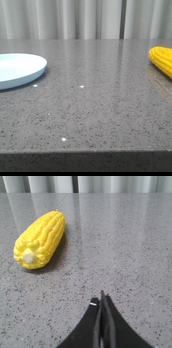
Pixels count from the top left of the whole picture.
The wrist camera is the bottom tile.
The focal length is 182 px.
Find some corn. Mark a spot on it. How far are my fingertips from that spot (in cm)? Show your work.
Where the fingertips would meet: at (103, 311), depth ≈ 11.7 cm
Corn: at (40, 239), depth ≈ 23.4 cm
Ahead = object depth − fingertip depth = 23.4 − 11.7 = 11.7 cm
Right of the fingertips ≈ -7.7 cm
Down from the fingertips ≈ -5.9 cm
Straight-line distance = √(ahead² + right² + down²) = √(11.7² + (-7.7)² + (-5.9)²) = 15.2 cm
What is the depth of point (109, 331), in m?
0.076
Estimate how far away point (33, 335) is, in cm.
16.8
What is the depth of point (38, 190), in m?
0.670
